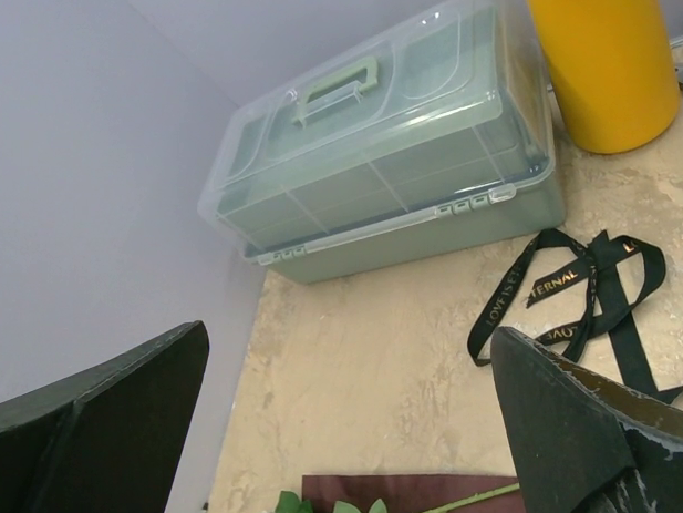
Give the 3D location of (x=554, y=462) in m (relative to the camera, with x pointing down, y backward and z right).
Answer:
(0.043, -0.096, 0.044)

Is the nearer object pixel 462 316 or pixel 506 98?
pixel 506 98

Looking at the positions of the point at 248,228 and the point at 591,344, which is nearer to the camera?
the point at 591,344

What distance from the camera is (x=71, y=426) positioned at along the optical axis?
0.083 meters

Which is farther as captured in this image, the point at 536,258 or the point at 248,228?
the point at 248,228

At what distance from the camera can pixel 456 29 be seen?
46.6 cm

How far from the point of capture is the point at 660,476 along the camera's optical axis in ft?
0.200

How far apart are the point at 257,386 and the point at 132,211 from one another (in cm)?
29.8

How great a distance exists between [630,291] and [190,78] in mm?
700

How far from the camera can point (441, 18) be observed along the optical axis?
49.4 cm

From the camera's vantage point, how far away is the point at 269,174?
21.96 inches

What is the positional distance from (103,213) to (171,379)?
22.57 inches

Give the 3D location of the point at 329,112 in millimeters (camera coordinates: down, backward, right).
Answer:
(-162, -541, -13)

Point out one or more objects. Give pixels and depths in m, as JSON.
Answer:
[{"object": "bench", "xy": [394, 355], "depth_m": 0.583}]

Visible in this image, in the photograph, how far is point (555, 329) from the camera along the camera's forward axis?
0.474 metres

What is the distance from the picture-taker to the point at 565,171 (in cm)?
56.6

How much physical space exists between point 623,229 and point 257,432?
0.521 metres

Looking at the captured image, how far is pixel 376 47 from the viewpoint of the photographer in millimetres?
544
